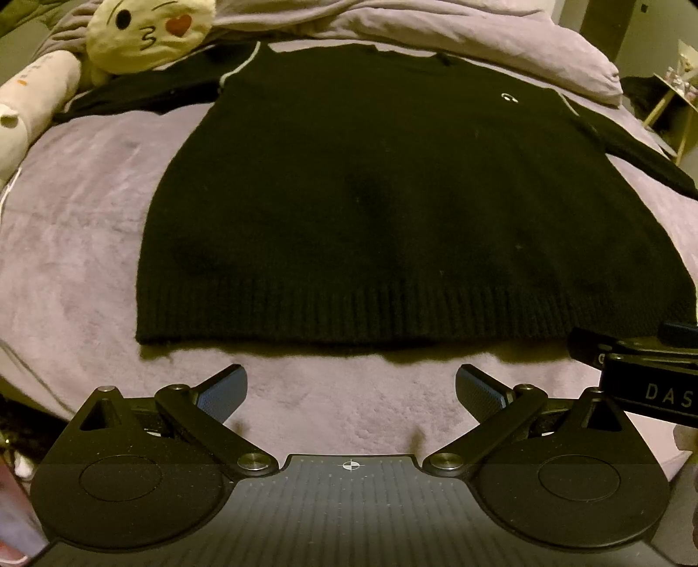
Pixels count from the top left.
Measured in 3D, the distance from the spot at [347, 260] to the spot at [272, 388] is ten centimetres.
The camera depth at the spot at [272, 388] is nineteen centimetres.
Of the spot at [114, 164] and the spot at [194, 313], the one nearer the lens is the spot at [194, 313].
The spot at [347, 260] has a depth from the camera of twenty-three centimetres.
